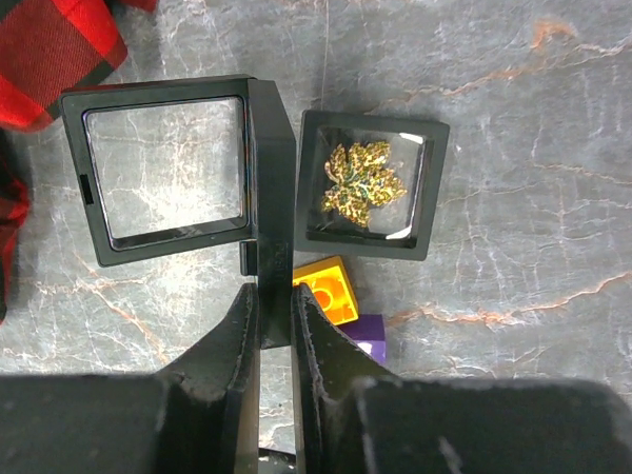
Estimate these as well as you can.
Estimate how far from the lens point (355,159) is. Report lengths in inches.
about 9.1 in
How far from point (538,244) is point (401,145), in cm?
about 9.2 cm
